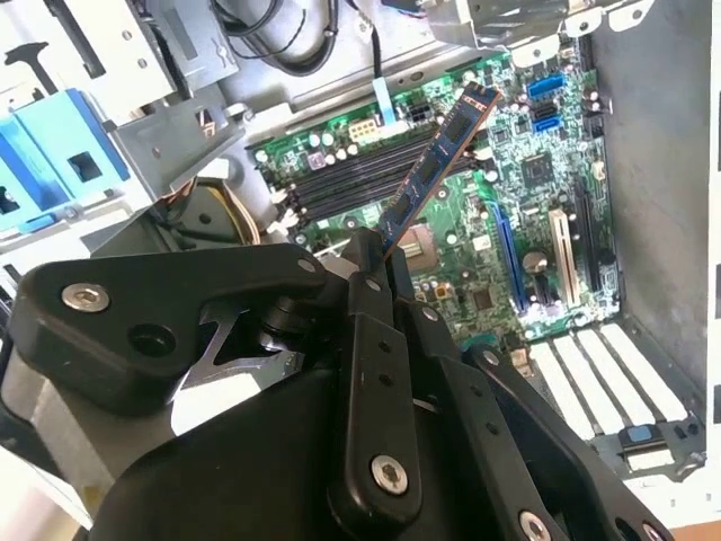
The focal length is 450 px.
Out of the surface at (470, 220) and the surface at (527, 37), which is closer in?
The surface at (527, 37)
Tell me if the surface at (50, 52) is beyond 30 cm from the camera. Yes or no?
No
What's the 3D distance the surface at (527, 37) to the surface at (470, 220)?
18.8 cm
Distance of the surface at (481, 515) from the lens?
6.6 cm
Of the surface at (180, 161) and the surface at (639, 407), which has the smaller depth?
The surface at (180, 161)
